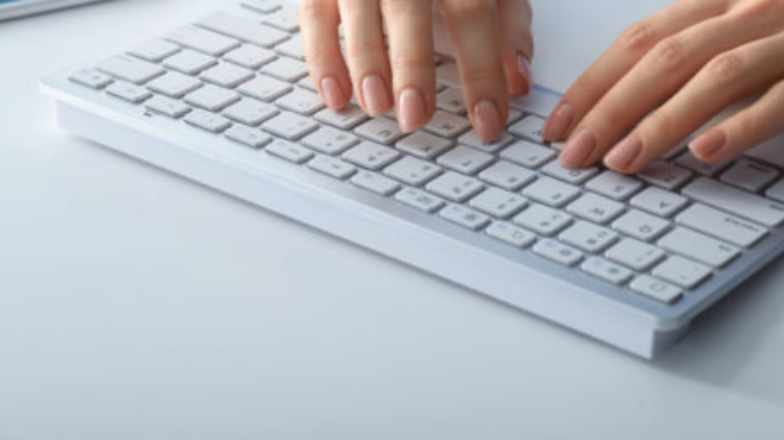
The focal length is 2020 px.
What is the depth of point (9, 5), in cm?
84.9
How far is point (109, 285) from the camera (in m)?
0.708
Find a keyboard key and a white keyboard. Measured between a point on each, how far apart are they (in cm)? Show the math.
Keyboard key: pixel (739, 202), depth ≈ 73.3 cm
White keyboard: pixel (442, 183), depth ≈ 73.2 cm
Difference across the image ≈ 10.8 cm
Depth difference = 73.3 − 73.2 = 0.1 cm
Total distance = √(difference across the image² + depth difference²) = √(10.8² + 0.1²) = 10.8 cm
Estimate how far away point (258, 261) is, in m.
0.718
